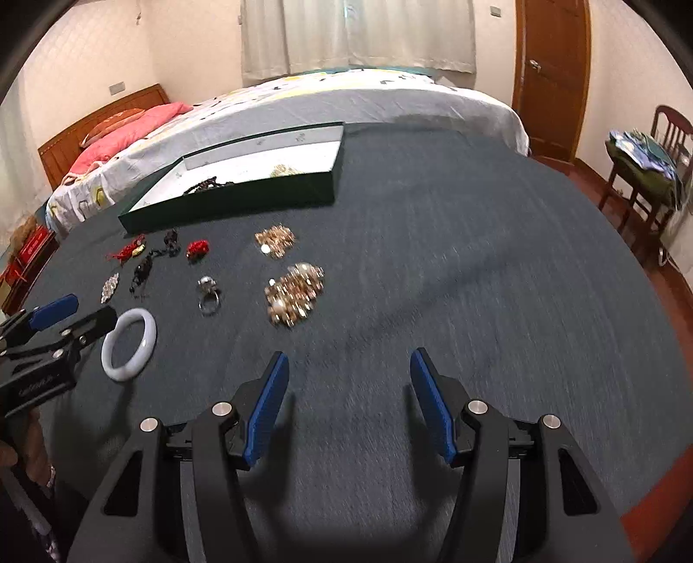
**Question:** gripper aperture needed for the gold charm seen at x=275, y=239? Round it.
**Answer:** around 3 centimetres

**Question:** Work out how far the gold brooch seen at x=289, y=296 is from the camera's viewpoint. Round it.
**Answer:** around 17 centimetres

